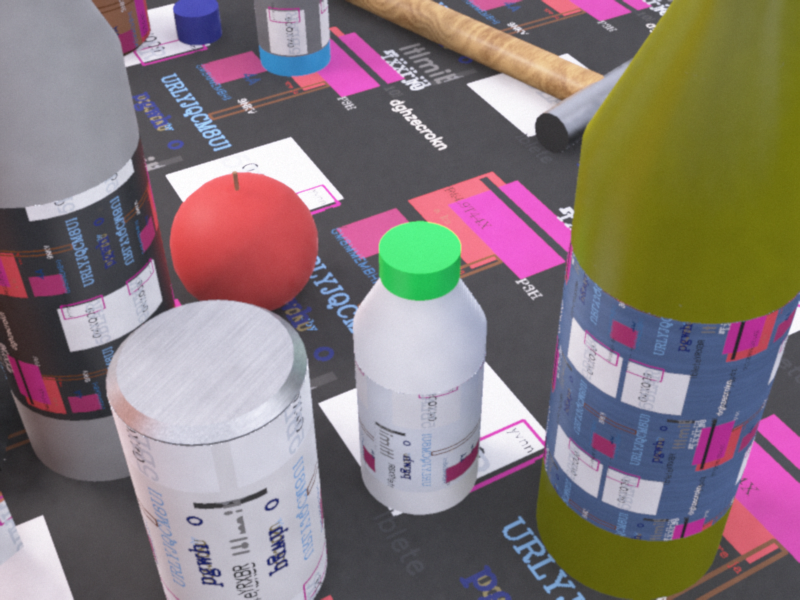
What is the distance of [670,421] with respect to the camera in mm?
343

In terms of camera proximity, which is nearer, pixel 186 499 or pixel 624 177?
pixel 624 177

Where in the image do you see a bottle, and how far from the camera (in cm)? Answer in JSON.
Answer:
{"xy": [419, 373], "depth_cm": 38.8}

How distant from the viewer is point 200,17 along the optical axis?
0.74m

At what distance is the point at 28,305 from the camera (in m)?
0.39

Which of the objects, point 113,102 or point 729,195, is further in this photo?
point 113,102

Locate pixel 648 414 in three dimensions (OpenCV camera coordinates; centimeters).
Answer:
(8.2, 3.8, 34.4)

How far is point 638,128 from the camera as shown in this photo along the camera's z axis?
0.29 metres

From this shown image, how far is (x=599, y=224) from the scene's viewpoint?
314mm

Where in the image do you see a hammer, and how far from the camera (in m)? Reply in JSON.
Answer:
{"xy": [511, 63], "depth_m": 0.696}

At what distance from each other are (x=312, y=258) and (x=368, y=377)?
13.2 cm

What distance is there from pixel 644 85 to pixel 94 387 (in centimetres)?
25.1

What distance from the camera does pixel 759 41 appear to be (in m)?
0.27

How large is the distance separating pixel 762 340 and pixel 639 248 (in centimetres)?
5.4

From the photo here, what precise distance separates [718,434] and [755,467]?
0.13 m

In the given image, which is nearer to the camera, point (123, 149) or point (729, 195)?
point (729, 195)

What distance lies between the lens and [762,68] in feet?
0.90

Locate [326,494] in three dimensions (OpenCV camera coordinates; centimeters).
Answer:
(-3.2, 8.4, 45.4)

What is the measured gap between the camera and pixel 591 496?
38.4cm
